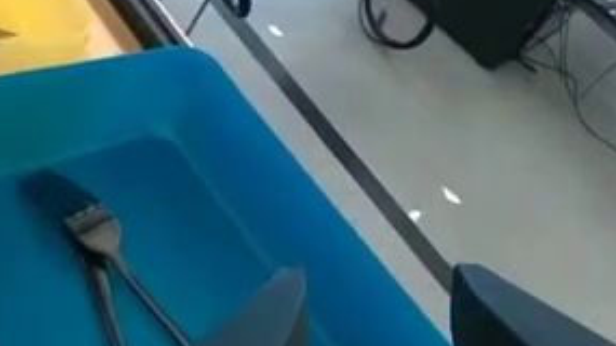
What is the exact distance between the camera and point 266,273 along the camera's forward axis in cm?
41.3

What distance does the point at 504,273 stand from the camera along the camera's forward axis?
182.8 centimetres

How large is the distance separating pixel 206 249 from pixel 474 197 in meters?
1.669

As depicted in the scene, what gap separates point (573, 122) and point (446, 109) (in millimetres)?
592

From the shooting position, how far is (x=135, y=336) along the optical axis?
0.352 metres

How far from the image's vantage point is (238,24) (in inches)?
82.10

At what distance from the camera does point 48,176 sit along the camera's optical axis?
39.3 centimetres

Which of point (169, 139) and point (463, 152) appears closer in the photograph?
point (169, 139)

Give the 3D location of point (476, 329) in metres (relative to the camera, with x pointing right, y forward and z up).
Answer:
(0.023, 0.093, -0.021)

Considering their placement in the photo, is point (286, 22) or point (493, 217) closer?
point (493, 217)

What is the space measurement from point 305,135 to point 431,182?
1.255 feet

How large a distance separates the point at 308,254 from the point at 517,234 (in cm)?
167.1

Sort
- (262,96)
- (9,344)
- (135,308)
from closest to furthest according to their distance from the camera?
1. (9,344)
2. (135,308)
3. (262,96)

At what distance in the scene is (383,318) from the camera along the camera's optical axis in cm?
36.9

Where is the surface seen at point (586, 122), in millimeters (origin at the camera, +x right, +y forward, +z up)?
(1026, 2549, 187)

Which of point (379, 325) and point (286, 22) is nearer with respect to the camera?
point (379, 325)

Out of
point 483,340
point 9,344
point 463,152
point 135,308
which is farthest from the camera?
point 463,152

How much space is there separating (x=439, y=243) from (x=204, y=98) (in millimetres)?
1452

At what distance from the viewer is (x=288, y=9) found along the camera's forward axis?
224.5 cm

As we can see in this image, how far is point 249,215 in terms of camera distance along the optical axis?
1.383 ft

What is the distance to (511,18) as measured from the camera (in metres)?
2.383

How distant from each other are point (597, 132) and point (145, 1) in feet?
7.687

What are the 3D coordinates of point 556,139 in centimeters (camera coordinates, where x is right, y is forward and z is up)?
(85.4, 238.4, 11.5)
